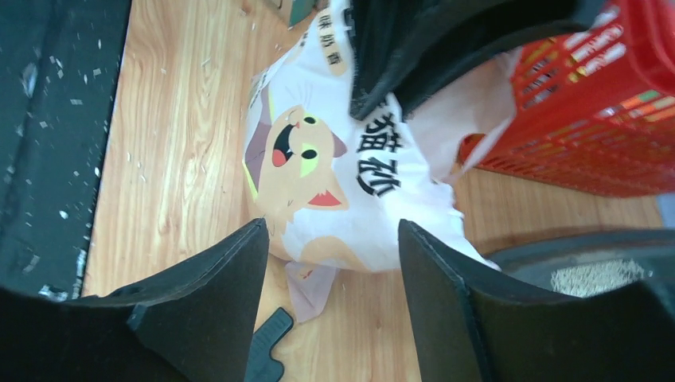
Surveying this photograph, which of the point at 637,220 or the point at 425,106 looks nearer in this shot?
the point at 425,106

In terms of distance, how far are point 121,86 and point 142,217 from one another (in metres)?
0.13

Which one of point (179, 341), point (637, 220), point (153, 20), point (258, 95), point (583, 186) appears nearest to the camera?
point (179, 341)

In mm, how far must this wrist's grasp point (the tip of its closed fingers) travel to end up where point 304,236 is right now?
68

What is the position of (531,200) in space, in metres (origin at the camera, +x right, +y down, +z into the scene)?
(0.252, 0.014, 0.434)

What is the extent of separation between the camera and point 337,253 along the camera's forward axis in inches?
7.75

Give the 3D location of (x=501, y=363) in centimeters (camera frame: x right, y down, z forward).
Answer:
(3.0, 3.2, 6.1)

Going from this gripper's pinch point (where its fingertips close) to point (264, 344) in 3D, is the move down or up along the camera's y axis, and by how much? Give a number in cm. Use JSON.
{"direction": "down", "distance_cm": 11.9}

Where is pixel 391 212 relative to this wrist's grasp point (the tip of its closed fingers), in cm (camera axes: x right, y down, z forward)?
(3.5, -0.6, 2.5)

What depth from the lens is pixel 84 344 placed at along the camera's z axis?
0.05m

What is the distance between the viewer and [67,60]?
321 mm

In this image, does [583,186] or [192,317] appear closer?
[192,317]

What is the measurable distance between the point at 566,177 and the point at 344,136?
32.9 cm

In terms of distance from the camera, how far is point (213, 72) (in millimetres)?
361

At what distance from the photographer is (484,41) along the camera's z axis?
0.546ft

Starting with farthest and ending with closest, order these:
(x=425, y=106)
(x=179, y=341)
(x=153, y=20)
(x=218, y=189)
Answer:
(x=153, y=20) > (x=218, y=189) > (x=425, y=106) > (x=179, y=341)

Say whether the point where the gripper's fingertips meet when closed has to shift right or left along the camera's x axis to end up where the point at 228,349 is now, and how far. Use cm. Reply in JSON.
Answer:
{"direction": "left", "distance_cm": 2.4}

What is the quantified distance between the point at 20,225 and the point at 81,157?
71mm

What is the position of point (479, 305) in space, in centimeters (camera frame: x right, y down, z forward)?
(2.8, 2.3, 6.6)

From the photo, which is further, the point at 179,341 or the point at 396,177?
the point at 396,177

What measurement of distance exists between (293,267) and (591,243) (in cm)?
29.9

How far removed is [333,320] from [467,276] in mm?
267

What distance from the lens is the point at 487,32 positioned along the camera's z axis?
165 mm

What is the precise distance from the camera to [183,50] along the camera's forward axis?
35.8 cm

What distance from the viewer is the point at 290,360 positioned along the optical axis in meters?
0.31

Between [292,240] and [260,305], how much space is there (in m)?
0.12

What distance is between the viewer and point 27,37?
315 mm
